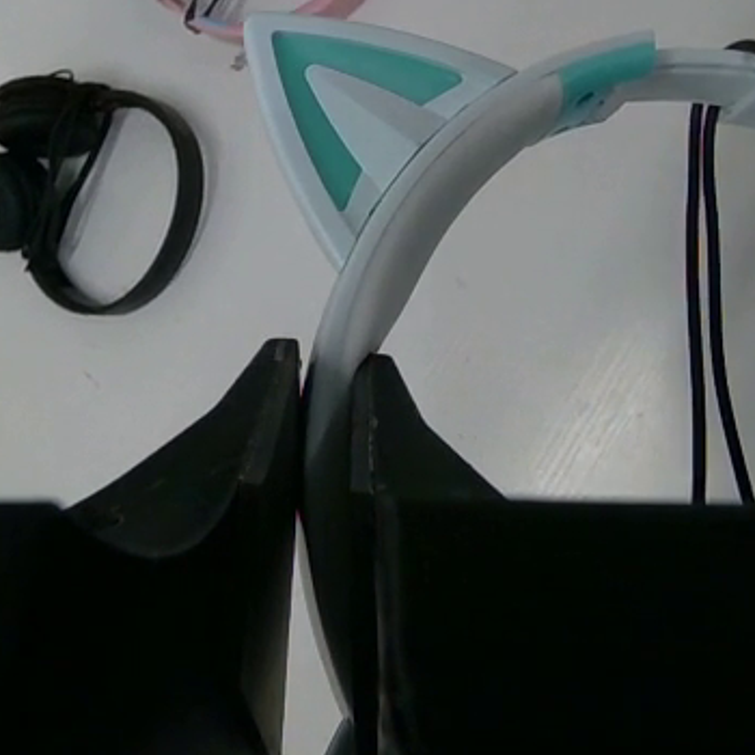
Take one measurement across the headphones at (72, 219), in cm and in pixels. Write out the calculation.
Real span ≈ 14.3 cm
Edges: (46, 292), (121, 90)
Apparent span = sqrt((121 - 46)^2 + (292 - 90)^2) = 215 px
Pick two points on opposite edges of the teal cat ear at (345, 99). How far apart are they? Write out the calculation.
Real span ≈ 4.0 cm
Edges: (251, 17), (411, 158)
Apparent span = sqrt((411 - 251)^2 + (158 - 17)^2) = 213 px
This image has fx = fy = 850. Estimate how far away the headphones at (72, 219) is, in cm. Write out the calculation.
Depth = focal length * real span / apparent span = 850 * 14.3 / 215 = 56.5 cm
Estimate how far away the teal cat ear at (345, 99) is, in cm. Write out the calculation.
Depth = focal length * real span / apparent span = 850 * 4.0 / 213 = 16.0 cm
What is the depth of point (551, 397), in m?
0.433
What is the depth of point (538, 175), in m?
0.450
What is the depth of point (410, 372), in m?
0.467
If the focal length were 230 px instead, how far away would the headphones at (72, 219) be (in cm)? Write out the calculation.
Depth = focal length * real span / apparent span = 230 * 14.3 / 215 = 15.3 cm
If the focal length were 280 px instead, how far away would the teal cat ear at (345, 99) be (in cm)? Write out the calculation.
Depth = focal length * real span / apparent span = 280 * 4.0 / 213 = 5.3 cm
